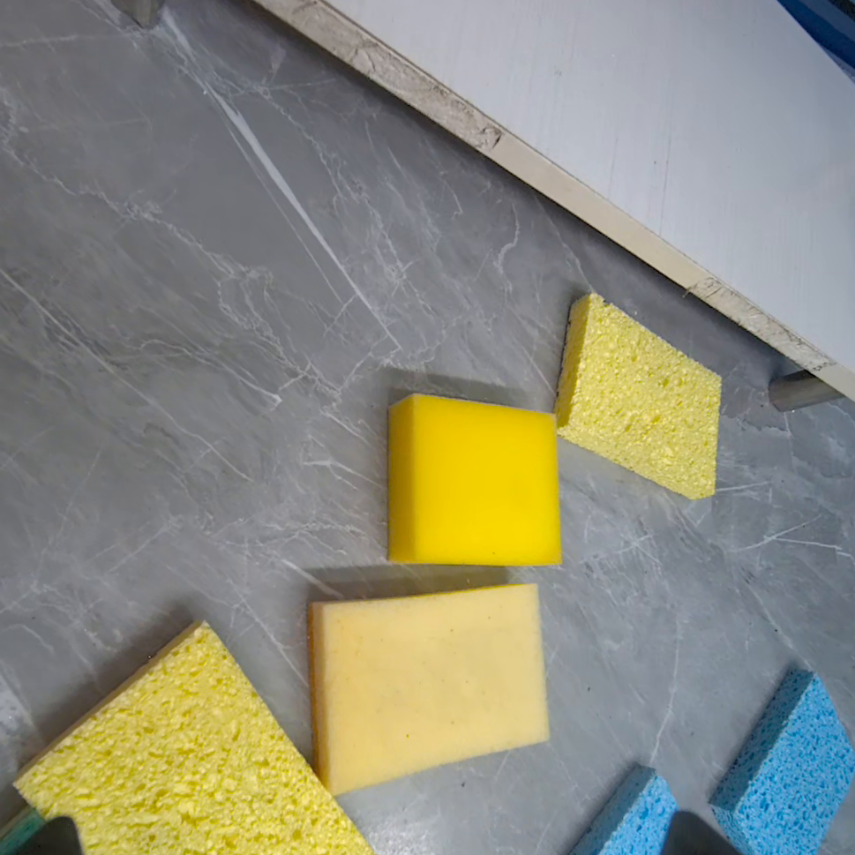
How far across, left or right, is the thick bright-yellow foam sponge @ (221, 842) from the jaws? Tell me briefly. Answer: It's 56 millimeters to the left.
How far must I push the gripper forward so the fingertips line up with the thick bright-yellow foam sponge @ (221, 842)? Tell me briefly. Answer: Roughly 78 millimeters ahead of the tips.
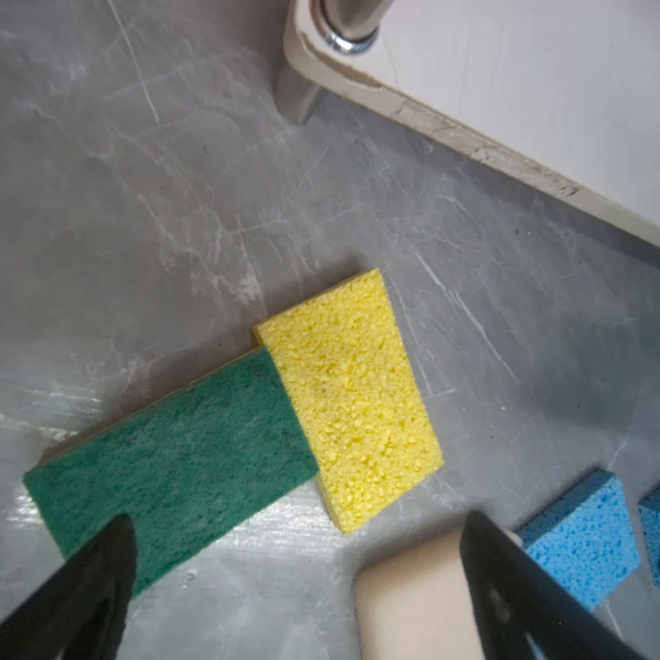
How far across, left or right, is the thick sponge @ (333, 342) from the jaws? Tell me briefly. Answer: It's 17 millimeters to the right.
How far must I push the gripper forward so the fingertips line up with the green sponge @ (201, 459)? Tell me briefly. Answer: Roughly 64 millimeters ahead of the tips.
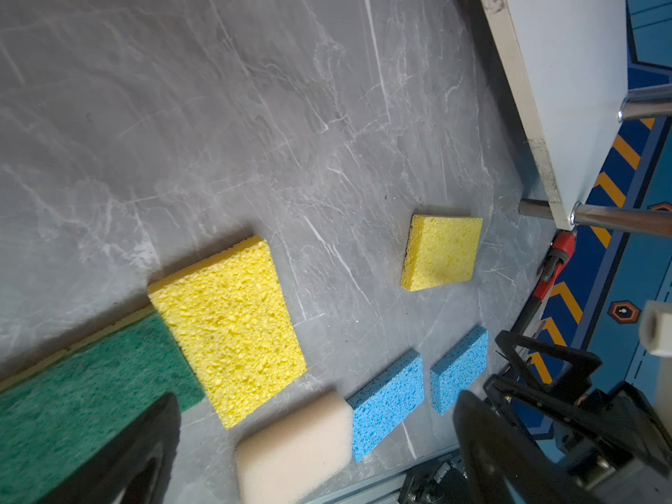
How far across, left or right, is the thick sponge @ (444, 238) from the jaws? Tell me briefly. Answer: It's 137 millimeters to the right.
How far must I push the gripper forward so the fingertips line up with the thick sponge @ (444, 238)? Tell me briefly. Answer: Roughly 218 millimeters ahead of the tips.
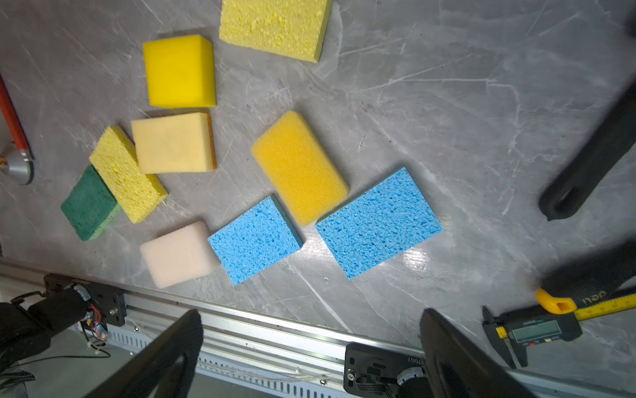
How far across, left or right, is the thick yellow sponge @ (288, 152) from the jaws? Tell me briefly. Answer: It's 30 millimeters to the left.
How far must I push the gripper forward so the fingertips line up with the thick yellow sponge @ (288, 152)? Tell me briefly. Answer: Roughly 197 millimeters ahead of the tips.
